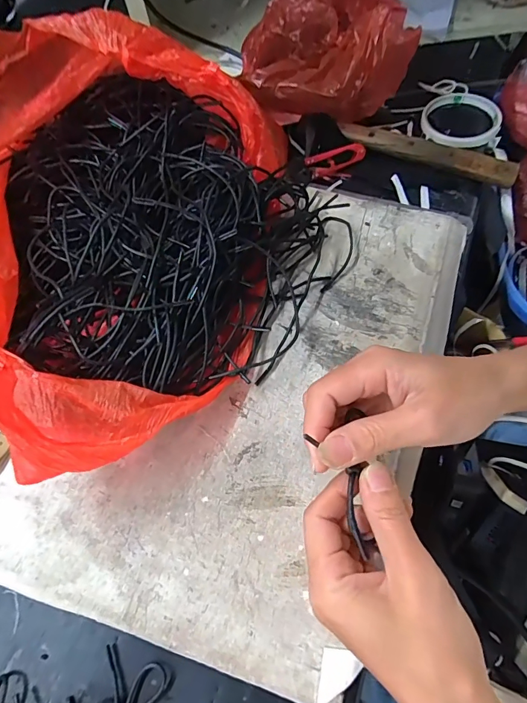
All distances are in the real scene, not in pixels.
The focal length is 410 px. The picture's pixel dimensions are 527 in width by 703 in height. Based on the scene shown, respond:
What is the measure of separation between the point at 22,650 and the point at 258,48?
64.9 cm

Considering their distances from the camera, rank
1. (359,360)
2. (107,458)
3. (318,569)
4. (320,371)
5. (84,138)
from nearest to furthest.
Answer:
(318,569), (359,360), (107,458), (320,371), (84,138)

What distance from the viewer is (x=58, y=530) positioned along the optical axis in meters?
0.283

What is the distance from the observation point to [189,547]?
27.4 centimetres

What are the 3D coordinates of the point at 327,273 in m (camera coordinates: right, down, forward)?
(0.058, -0.070, 0.370)

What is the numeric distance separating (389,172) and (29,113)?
35.3 cm

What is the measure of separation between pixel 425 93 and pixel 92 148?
0.395 metres

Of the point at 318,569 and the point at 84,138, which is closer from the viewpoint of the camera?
the point at 318,569

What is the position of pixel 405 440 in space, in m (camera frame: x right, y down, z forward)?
(0.072, 0.046, 0.206)

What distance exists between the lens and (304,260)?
37.3 cm

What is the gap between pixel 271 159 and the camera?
0.385m

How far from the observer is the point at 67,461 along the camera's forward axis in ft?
0.792

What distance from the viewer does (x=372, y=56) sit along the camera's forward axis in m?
0.398

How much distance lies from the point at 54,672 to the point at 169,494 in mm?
134

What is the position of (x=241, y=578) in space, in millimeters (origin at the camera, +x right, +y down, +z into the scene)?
(-14, 148, 264)

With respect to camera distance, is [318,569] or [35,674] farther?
[35,674]

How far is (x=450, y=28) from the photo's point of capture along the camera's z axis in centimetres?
54.3

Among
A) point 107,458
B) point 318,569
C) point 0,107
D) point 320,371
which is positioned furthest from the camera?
point 0,107

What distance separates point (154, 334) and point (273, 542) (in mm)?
166

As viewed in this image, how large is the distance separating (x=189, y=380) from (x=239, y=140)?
0.227 metres

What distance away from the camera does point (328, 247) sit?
384mm

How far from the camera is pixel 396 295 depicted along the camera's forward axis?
353mm

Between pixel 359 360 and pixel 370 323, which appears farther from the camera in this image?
pixel 370 323
